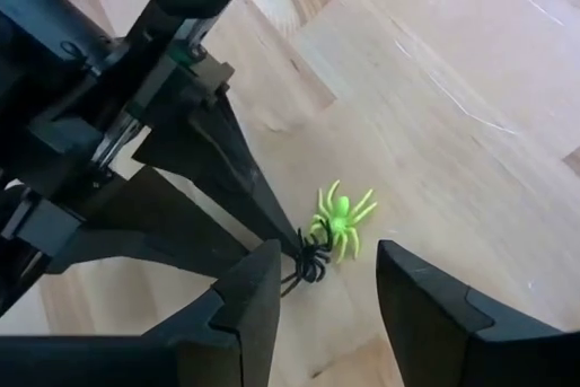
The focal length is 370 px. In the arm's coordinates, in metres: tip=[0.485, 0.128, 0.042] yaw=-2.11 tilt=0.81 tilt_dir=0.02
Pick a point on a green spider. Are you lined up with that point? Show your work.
Green spider: pixel (342, 218)
Going straight down, the gripper lands at: (377, 273)
Gap right in the image ≈ -0.012 m
Gap up in the image ≈ 0.023 m
Image right, in the arm's axes = (cos(yaw), sin(yaw)) = (cos(-2.11), sin(-2.11)) = (-0.513, -0.858)
Image up, in the arm's axes = (-sin(yaw), cos(yaw)) = (0.858, -0.513)
Move = gap right × image right + gap up × image up = -0.012 × (-0.513, -0.858) + 0.023 × (0.858, -0.513) = (0.026, -0.002) m
New position = tip + move = (0.485, 0.128) + (0.026, -0.002) = (0.511, 0.126) m
Distance to move = √(0.026² + (-0.002)²) = 0.026 m
Lined up (within 0.02 m)? 0.026 ≥ 0.02, so no
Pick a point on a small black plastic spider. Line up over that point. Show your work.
Small black plastic spider: pixel (312, 256)
Going straight down, the gripper lands at: (377, 273)
Gap right in the image ≈ -0.025 m
Gap up in the image ≈ 0.007 m
Image right, in the arm's axes = (cos(yaw), sin(yaw)) = (cos(-2.11), sin(-2.11)) = (-0.513, -0.858)
Image up, in the arm's axes = (-sin(yaw), cos(yaw)) = (0.858, -0.513)
Move = gap right × image right + gap up × image up = -0.025 × (-0.513, -0.858) + 0.007 × (0.858, -0.513) = (0.019, 0.018) m
New position = tip + move = (0.485, 0.128) + (0.019, 0.018) = (0.504, 0.146) m
Distance to move = √(0.019² + 0.018²) = 0.026 m
Lined up before moving (within 0.02 m)? 0.026 ≥ 0.02, so no
